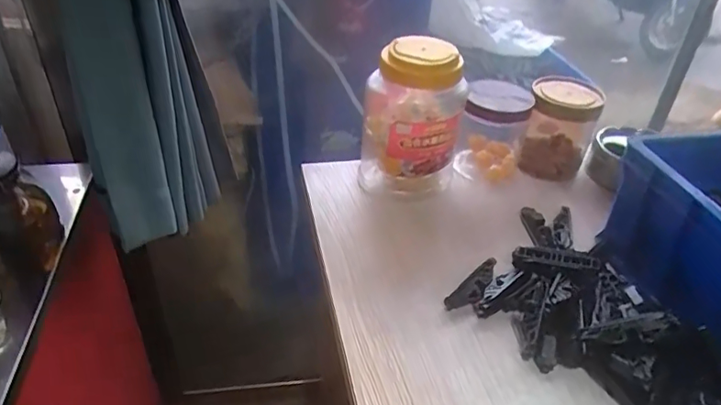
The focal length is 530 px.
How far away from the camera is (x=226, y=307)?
1478 millimetres

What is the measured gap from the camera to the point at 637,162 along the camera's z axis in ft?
1.628

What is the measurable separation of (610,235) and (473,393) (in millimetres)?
240

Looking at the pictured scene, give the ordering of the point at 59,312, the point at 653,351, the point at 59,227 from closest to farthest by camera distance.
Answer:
the point at 653,351, the point at 59,227, the point at 59,312

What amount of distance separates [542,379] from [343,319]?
175mm

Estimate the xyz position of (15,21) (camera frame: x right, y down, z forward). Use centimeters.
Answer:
(-45.4, -23.8, 69.8)

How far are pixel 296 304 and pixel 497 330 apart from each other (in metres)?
1.095

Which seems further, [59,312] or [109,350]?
[109,350]

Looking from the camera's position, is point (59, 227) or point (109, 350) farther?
point (109, 350)

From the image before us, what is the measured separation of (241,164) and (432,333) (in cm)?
71.0

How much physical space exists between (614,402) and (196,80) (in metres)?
0.434

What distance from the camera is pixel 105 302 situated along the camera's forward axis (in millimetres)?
679

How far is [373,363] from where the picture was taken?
0.443m

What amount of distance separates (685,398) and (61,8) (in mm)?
577

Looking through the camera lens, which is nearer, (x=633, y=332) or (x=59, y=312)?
(x=633, y=332)

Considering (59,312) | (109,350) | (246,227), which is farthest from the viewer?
(246,227)

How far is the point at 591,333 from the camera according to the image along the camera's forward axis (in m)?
0.434

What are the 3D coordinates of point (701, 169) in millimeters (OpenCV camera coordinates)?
(349, -33, 543)

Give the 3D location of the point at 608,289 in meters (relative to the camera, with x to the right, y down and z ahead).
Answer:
(0.226, 0.079, 0.485)

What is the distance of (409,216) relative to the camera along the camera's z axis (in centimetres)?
58.5

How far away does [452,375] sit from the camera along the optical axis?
1.423 ft

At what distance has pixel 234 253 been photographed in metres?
1.412

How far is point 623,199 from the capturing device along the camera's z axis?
0.528 meters
